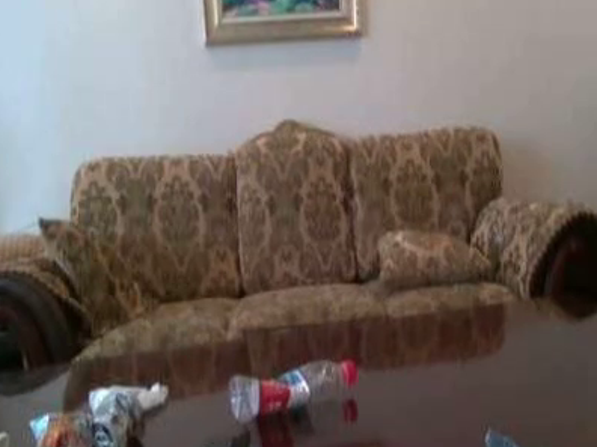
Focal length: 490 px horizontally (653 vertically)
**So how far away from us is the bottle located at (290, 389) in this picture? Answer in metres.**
It's roughly 0.800 m from the lens.

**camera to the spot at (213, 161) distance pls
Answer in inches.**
Depth: 90.9 in.

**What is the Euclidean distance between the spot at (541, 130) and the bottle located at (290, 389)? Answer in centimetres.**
They're about 227.9 cm apart.

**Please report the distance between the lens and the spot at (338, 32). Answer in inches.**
Roughly 99.1 in.

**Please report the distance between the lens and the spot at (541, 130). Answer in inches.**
100.9 in or so.

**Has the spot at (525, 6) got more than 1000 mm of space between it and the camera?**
yes

